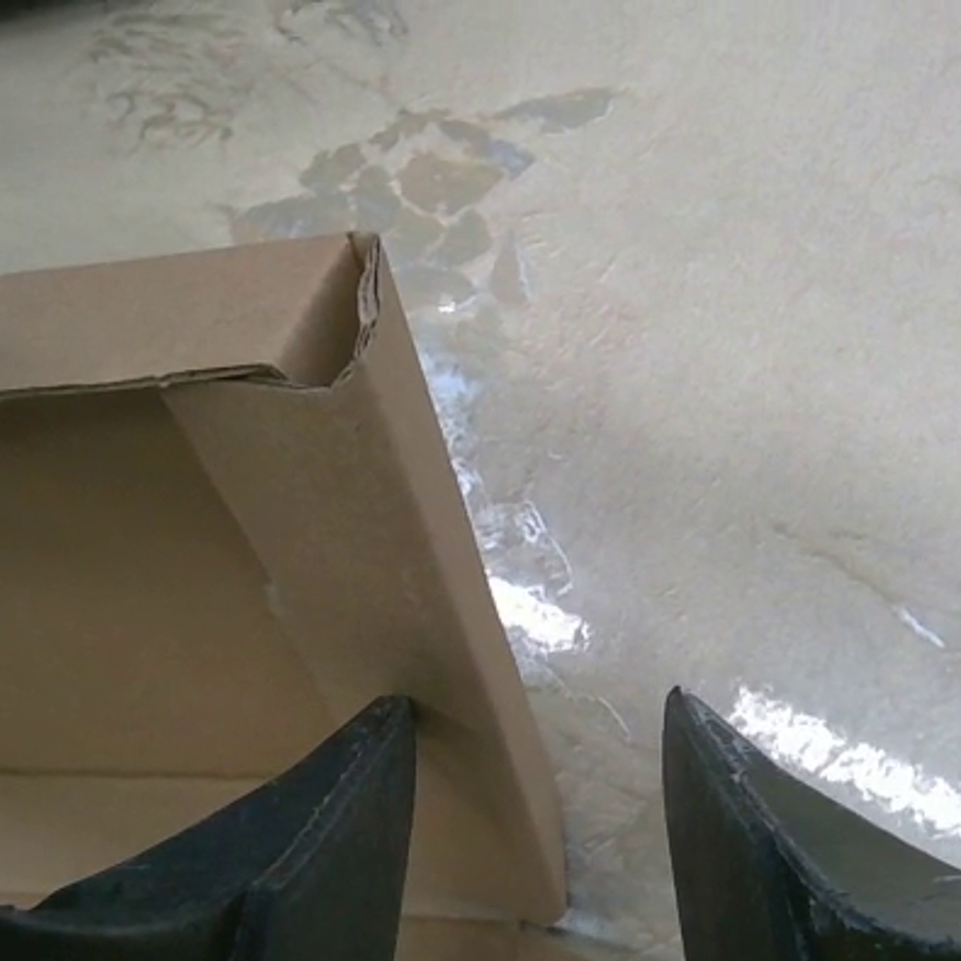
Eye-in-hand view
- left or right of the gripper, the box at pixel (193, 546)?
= left
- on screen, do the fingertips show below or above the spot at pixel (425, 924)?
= above
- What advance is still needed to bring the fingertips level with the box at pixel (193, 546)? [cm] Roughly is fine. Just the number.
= 3
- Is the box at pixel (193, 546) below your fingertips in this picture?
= no
